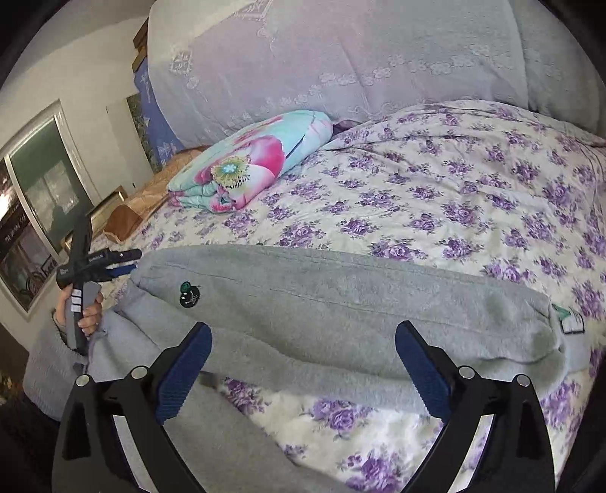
pants pixel ... <341, 303>
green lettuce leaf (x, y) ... Not in view
